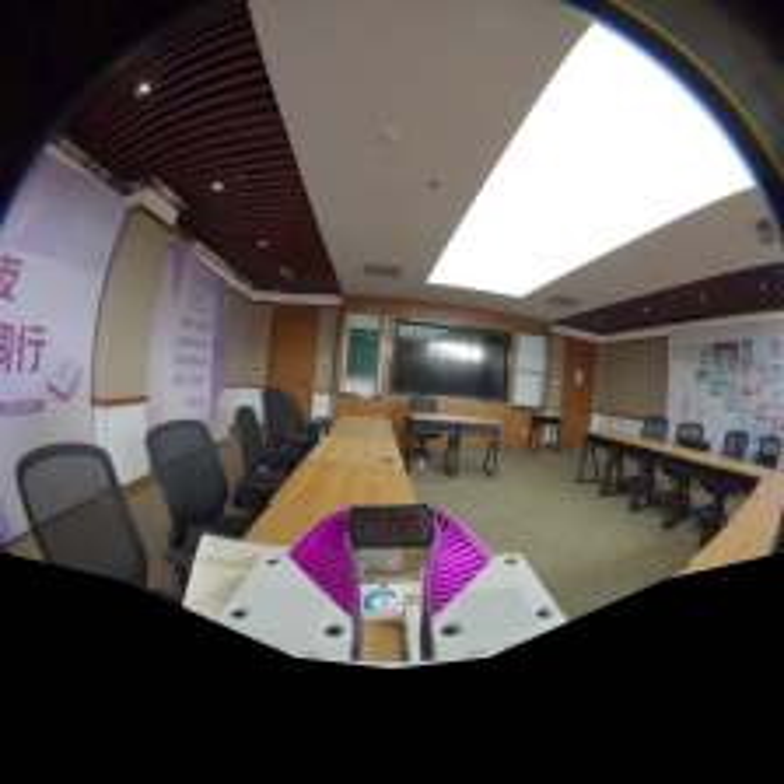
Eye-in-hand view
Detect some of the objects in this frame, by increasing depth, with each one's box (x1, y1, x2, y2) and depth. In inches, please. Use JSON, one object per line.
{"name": "black mesh office chair", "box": [147, 420, 256, 595], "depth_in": 40.6}
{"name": "black mesh office chair", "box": [231, 406, 287, 518], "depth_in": 57.6}
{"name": "black mesh office chair", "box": [262, 385, 315, 472], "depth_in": 85.3}
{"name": "black mesh office chair", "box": [287, 396, 332, 441], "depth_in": 111.8}
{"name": "purple wall banner", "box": [147, 238, 228, 427], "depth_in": 118.3}
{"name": "wooden table with black legs", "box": [406, 413, 500, 476], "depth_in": 143.1}
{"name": "black mesh office chair", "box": [410, 396, 444, 462], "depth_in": 186.4}
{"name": "wooden door", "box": [266, 308, 318, 420], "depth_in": 209.3}
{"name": "green chalkboard", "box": [346, 329, 382, 378], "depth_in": 212.0}
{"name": "large black television screen", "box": [392, 322, 511, 402], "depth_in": 215.2}
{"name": "whiteboard", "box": [514, 371, 542, 406], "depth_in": 224.7}
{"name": "wooden door", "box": [560, 336, 595, 448], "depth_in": 230.8}

